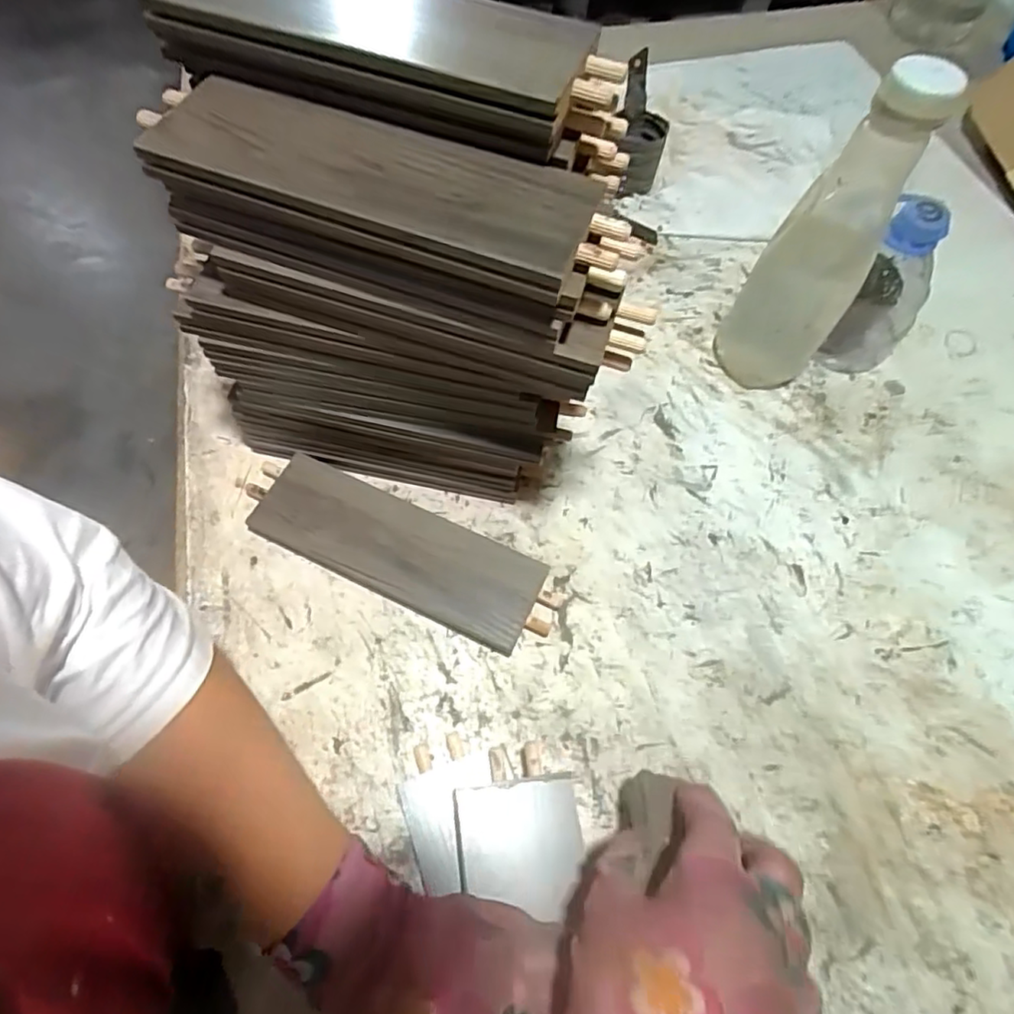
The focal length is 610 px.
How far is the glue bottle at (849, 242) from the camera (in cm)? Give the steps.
Opposite edges: (952, 62), (737, 383)
Physical size ≈ 26.7 cm
Apparent size = √((952 - 737)² + (383 - 62)²) = 386 px
Depth = focal length × physical size / apparent size = 610 × 26.7 / 386 = 42.2 cm
